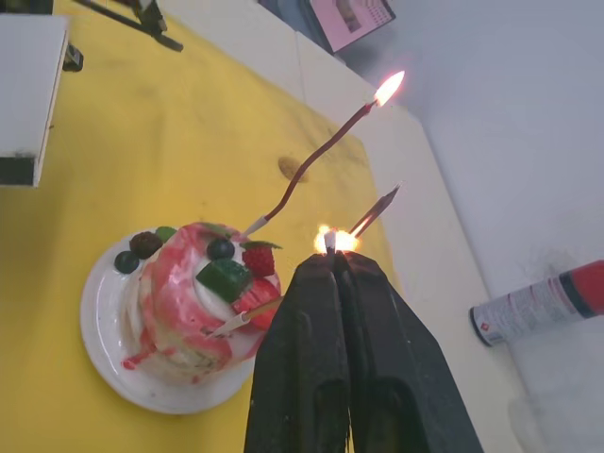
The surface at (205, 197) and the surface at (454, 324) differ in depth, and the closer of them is the surface at (205, 197).
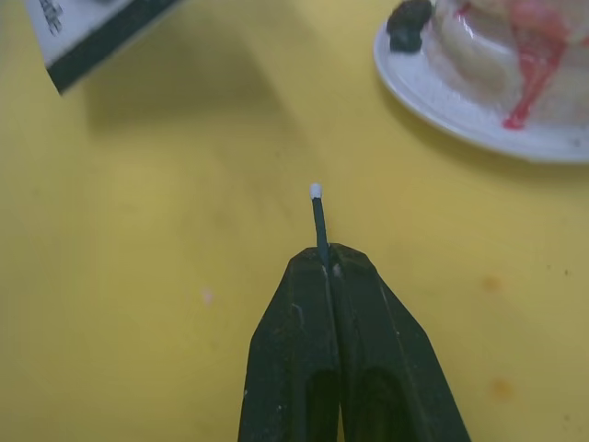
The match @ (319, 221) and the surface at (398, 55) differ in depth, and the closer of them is the match @ (319, 221).
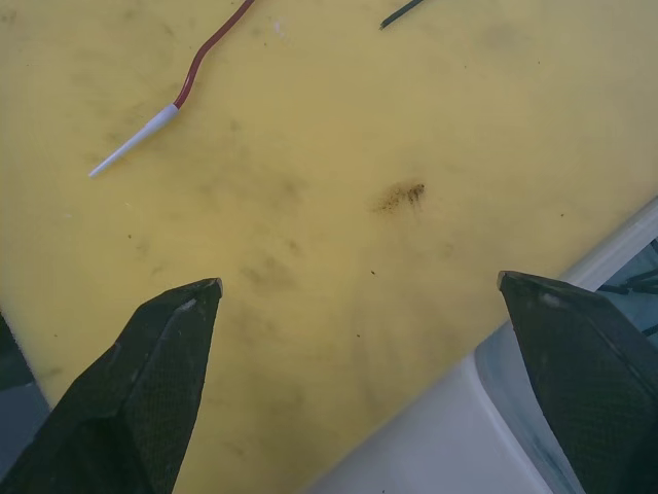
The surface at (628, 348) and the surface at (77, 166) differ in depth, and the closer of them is the surface at (628, 348).
